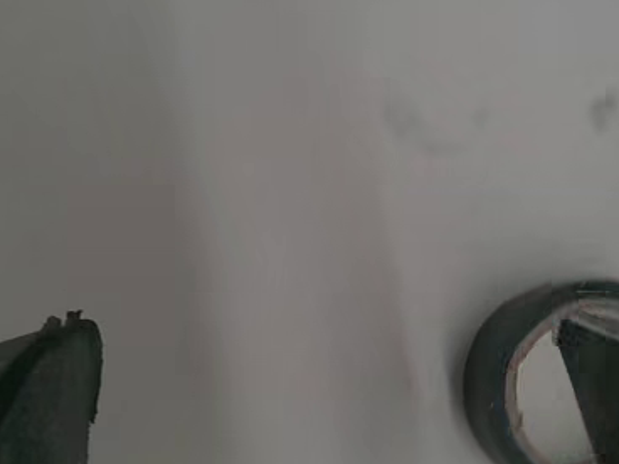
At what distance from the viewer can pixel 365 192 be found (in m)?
0.155

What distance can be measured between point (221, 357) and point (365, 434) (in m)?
0.036

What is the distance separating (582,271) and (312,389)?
6.8 centimetres

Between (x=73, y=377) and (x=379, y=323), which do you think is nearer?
(x=73, y=377)

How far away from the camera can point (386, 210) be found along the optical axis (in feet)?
0.506

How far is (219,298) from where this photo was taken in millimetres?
148

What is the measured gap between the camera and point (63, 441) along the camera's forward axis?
0.079 meters

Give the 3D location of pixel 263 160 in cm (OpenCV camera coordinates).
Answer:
(-1.1, -1.7, 15.4)

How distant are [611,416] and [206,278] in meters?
0.089

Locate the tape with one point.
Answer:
(569,392)

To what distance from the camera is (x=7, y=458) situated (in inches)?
2.44

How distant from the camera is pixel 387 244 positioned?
0.153 m

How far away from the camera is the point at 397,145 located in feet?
0.516

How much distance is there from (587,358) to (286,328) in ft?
0.230

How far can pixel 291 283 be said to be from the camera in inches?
5.90

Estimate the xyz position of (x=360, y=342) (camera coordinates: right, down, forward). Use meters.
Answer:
(0.011, 0.025, 0.148)

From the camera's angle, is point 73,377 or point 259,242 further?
point 259,242
